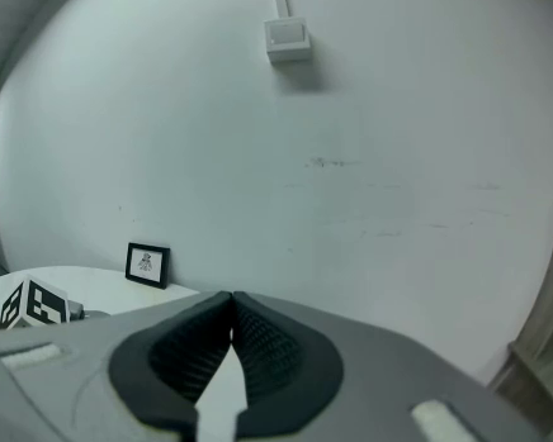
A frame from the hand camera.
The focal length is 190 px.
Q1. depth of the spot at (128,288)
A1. Roughly 432 mm from the viewpoint.

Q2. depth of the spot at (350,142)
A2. Roughly 373 mm from the viewpoint.

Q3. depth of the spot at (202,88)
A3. Roughly 360 mm from the viewpoint.

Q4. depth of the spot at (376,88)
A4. Roughly 340 mm from the viewpoint.

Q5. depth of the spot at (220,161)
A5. Roughly 401 mm from the viewpoint.

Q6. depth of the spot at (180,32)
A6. Roughly 318 mm from the viewpoint.

